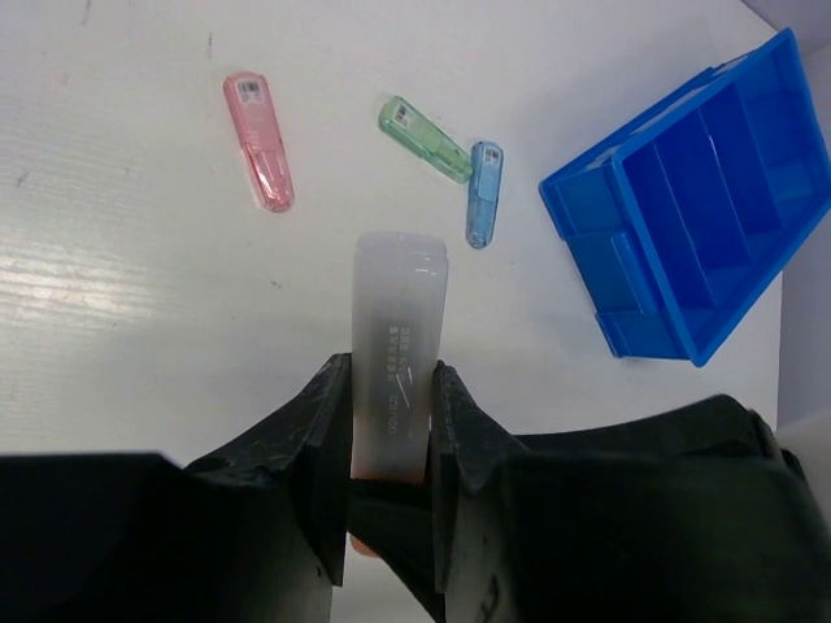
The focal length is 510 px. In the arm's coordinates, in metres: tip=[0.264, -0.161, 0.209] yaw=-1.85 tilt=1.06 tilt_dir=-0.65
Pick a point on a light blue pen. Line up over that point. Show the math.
Light blue pen: pixel (483, 191)
Going straight down, the gripper lands at: (394, 373)
Error right in the picture ~ 0.182 m
Error up in the picture ~ 0.134 m
Picture right, in the arm's axes = (cos(yaw), sin(yaw)) = (cos(-1.85), sin(-1.85)) = (-0.276, -0.961)
Picture up, in the arm's axes = (-sin(yaw), cos(yaw)) = (0.961, -0.276)
Move = error right * picture right + error up * picture up = 0.182 * (-0.276, -0.961) + 0.134 * (0.961, -0.276) = (0.079, -0.212) m
Target = tip + move = (0.264, -0.161) + (0.079, -0.212) = (0.343, -0.373) m
Length of the move = sqrt(0.079**2 + (-0.212)**2) = 0.226 m
Already lined up (within 0.02 m)? 0.226 >= 0.02, so no
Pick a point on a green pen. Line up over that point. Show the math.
Green pen: pixel (403, 122)
Going straight down, the gripper lands at: (394, 373)
Error right in the picture ~ 0.107 m
Error up in the picture ~ 0.171 m
Picture right, in the arm's axes = (cos(yaw), sin(yaw)) = (cos(-1.85), sin(-1.85)) = (-0.276, -0.961)
Picture up, in the arm's axes = (-sin(yaw), cos(yaw)) = (0.961, -0.276)
Move = error right * picture right + error up * picture up = 0.107 * (-0.276, -0.961) + 0.171 * (0.961, -0.276) = (0.135, -0.150) m
Target = tip + move = (0.264, -0.161) + (0.135, -0.150) = (0.399, -0.311) m
Length of the move = sqrt(0.135**2 + (-0.150)**2) = 0.202 m
Already lined up (within 0.02 m)? 0.202 >= 0.02, so no
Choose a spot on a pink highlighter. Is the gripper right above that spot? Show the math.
Pink highlighter: pixel (247, 91)
Going straight down, the gripper lands at: (394, 373)
Error right in the picture ~ -0.002 m
Error up in the picture ~ 0.165 m
Picture right, in the arm's axes = (cos(yaw), sin(yaw)) = (cos(-1.85), sin(-1.85)) = (-0.276, -0.961)
Picture up, in the arm's axes = (-sin(yaw), cos(yaw)) = (0.961, -0.276)
Move = error right * picture right + error up * picture up = -0.002 * (-0.276, -0.961) + 0.165 * (0.961, -0.276) = (0.159, -0.044) m
Target = tip + move = (0.264, -0.161) + (0.159, -0.044) = (0.423, -0.205) m
Length of the move = sqrt(0.159**2 + (-0.044)**2) = 0.165 m
Lined up (within 0.02 m)? 0.165 >= 0.02, so no
